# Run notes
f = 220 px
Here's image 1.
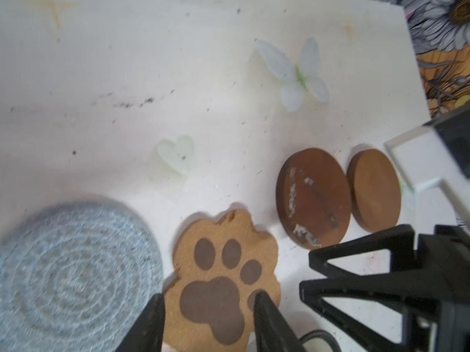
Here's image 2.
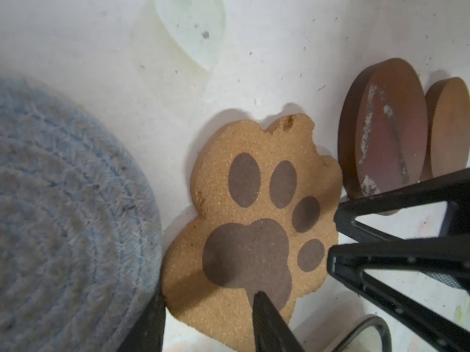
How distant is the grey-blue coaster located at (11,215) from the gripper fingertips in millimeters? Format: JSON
{"estimate_mm": 79}
